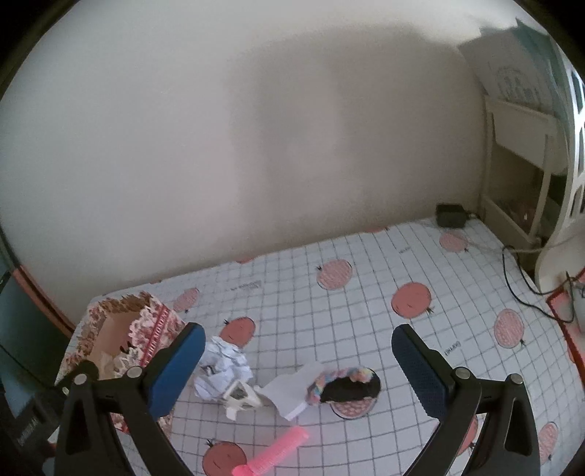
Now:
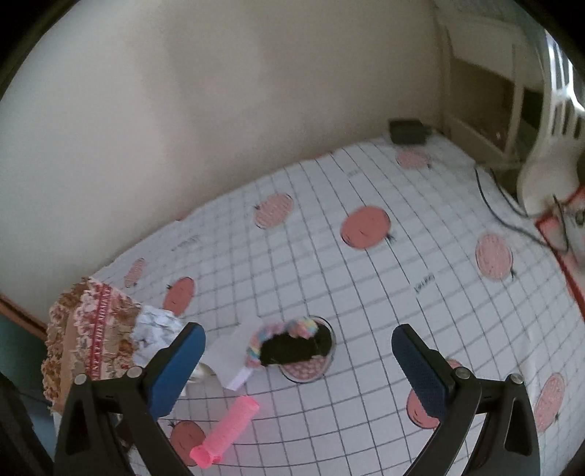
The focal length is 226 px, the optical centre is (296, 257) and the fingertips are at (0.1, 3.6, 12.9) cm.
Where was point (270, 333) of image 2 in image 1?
[335, 376]
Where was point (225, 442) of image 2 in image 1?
[269, 464]
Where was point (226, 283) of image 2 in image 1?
[288, 330]
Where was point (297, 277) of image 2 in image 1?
[353, 335]
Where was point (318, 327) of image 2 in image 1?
[372, 375]
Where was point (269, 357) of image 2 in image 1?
[328, 395]
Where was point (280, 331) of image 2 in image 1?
[343, 375]
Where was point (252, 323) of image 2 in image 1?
[314, 367]
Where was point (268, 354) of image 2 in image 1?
[327, 393]
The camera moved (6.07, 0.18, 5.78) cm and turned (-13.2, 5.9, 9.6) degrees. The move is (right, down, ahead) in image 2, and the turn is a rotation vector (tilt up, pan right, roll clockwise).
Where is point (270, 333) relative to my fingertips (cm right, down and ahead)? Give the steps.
In image 1: (335, 376)
Lens distortion: too large to triangulate
Depth ≈ 20.0 cm
Right of the camera ≈ -2.4 cm
Down from the camera ≈ 7.0 cm
From the fingertips = (right, down, depth) - fingertips = (-2.4, 7.0, 20.0) - (0.1, 3.6, 12.9) = (-2.5, 3.4, 7.1) cm
If I closed now, would that point be between the fingertips? no
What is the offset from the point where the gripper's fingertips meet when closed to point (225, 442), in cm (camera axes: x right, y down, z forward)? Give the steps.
In image 1: (269, 464)
Lens distortion: too large to triangulate
Depth ≈ 17.4 cm
Right of the camera ≈ -7.6 cm
Down from the camera ≈ 20.0 cm
From the fingertips = (right, down, depth) - fingertips = (-7.6, 20.0, 17.4) - (0.1, 3.6, 12.9) = (-7.7, 16.4, 4.5) cm
If I closed now, would that point be between the fingertips? no
